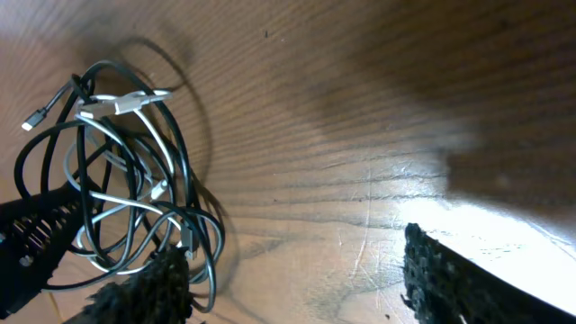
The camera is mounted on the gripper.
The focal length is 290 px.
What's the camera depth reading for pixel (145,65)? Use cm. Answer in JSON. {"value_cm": 20.7}
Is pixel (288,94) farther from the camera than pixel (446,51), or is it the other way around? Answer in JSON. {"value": "pixel (288,94)"}
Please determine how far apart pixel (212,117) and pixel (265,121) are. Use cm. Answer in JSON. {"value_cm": 4.3}
